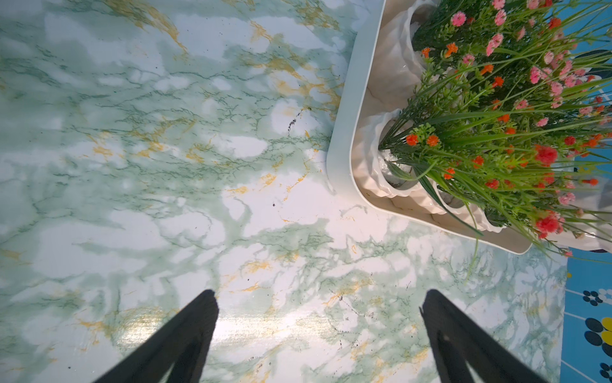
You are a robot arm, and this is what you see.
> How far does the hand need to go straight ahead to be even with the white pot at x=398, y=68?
21.5 centimetres
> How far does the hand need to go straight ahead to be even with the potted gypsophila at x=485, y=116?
10.5 centimetres
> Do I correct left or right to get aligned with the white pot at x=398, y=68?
right
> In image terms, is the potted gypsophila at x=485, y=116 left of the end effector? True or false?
false
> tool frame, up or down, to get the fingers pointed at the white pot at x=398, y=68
up
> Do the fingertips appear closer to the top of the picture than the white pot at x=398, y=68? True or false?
false
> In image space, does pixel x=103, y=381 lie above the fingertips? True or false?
false
